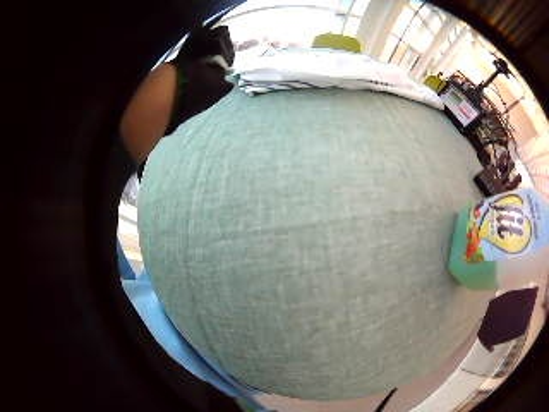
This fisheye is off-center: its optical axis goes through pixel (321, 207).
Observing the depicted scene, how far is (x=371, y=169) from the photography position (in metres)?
0.11

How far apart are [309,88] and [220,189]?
163 mm

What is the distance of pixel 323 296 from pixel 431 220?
11.8cm

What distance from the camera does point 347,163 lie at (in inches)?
4.35

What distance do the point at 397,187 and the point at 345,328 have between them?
0.386 feet

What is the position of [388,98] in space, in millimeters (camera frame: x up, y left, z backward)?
(177, -108, -166)

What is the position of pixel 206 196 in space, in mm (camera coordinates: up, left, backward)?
(9, 90, -85)

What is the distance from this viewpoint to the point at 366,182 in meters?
0.11

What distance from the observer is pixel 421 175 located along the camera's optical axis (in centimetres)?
12.2

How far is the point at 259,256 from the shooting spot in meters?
0.08

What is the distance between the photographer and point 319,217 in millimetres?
95

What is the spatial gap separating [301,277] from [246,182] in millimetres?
76

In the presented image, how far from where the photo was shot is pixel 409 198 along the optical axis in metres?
0.11

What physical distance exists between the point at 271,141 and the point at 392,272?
14.2 cm

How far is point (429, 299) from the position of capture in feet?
0.26

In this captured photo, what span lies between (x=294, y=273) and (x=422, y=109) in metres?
0.33

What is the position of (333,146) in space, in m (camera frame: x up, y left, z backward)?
(0.052, -0.010, -0.113)

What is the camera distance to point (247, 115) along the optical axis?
0.11 metres
